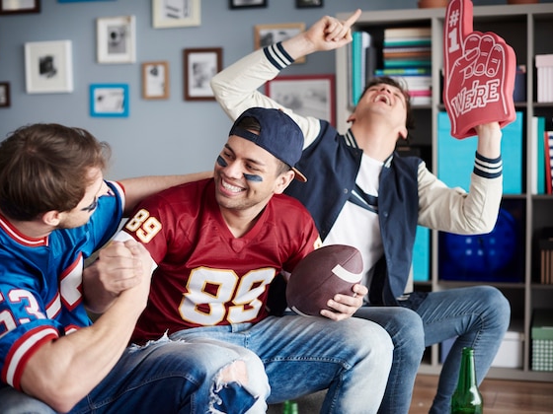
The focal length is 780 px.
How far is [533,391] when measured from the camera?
3612 mm

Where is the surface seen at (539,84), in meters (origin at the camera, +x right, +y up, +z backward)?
(1.25, 0.58, -3.72)

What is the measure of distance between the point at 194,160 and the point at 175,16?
2.77ft

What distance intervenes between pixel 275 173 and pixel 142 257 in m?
0.52

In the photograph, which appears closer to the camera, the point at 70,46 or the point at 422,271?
the point at 422,271

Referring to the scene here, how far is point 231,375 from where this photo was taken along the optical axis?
1.76 m

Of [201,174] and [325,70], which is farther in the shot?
[325,70]

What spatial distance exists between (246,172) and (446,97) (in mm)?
951

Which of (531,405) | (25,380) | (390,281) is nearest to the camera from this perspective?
(25,380)

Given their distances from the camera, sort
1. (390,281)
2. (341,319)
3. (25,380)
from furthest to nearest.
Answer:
1. (390,281)
2. (341,319)
3. (25,380)

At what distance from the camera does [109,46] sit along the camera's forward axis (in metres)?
4.67

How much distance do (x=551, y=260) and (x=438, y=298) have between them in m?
1.33

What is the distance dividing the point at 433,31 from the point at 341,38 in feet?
4.36

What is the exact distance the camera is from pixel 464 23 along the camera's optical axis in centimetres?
260

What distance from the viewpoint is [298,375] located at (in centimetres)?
210

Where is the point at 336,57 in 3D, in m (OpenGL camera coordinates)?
(0.31, 0.77, -4.01)

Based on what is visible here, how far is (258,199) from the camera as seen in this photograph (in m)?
2.08

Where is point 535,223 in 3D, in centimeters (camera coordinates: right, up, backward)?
(136, -9, -412)

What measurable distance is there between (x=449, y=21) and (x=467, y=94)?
0.99 ft

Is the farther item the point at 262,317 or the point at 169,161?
the point at 169,161

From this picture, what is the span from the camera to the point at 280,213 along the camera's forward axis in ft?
7.29

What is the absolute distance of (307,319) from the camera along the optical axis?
214 cm

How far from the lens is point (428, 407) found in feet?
10.8
